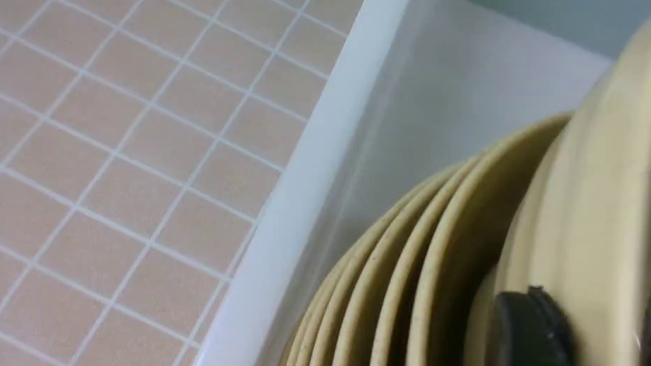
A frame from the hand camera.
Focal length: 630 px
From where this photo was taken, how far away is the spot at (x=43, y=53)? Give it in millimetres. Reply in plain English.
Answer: In camera coordinates, the spot at (x=43, y=53) has a depth of 418mm.
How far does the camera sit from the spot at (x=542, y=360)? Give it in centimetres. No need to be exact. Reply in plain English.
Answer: From where the picture was taken, the spot at (x=542, y=360) is about 9cm away.
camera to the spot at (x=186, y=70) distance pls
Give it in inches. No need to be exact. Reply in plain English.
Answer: The spot at (x=186, y=70) lies at roughly 17in from the camera.
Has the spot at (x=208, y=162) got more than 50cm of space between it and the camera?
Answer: no
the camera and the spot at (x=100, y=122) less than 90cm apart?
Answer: yes
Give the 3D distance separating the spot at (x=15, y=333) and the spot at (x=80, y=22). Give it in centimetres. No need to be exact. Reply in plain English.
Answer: In the real scene, the spot at (x=15, y=333) and the spot at (x=80, y=22) are separated by 21cm, point to point.
